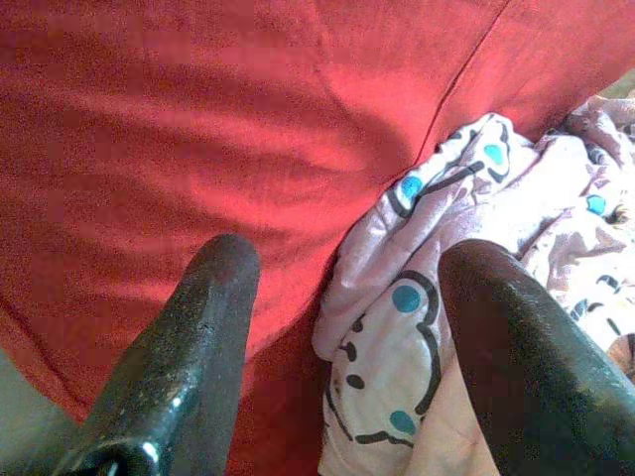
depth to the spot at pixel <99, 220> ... 152 mm
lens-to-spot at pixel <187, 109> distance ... 132 mm
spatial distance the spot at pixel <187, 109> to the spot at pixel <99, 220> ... 58 mm
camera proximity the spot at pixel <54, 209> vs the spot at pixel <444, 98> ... the spot at pixel <54, 209>
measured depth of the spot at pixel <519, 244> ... 394 mm
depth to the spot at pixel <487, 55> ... 255 mm
